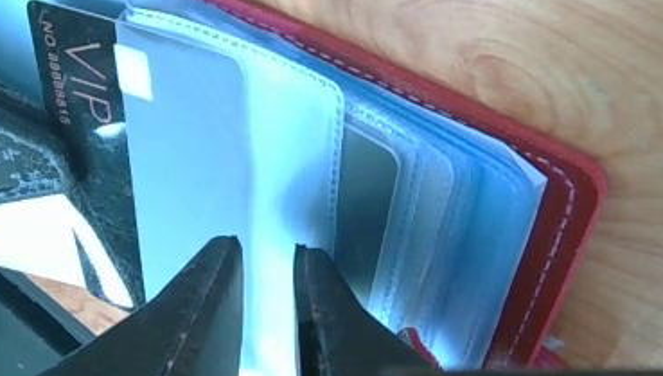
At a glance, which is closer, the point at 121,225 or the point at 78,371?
the point at 78,371

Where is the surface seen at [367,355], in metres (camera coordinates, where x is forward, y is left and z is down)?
(0.089, -0.004, 0.019)

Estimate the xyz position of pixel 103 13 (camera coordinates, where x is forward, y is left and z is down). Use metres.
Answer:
(0.154, 0.046, -0.035)

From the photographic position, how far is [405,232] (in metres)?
0.134

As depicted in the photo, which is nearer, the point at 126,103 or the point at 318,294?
the point at 318,294

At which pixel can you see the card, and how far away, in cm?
(83, 76), 15.9 cm

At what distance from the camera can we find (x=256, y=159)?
0.146 m

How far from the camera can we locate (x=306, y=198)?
0.469 feet

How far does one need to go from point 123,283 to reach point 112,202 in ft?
0.086

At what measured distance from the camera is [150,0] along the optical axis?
14.5 cm

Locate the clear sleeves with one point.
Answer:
[247, 134]

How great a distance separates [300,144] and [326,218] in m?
0.015

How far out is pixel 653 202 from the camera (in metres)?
0.112

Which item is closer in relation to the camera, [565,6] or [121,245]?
[565,6]

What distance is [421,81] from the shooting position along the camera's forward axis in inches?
4.96

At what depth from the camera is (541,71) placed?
11.2 cm

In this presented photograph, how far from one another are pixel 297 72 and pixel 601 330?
66 millimetres

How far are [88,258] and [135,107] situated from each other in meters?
0.056

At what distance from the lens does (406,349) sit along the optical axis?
0.303ft
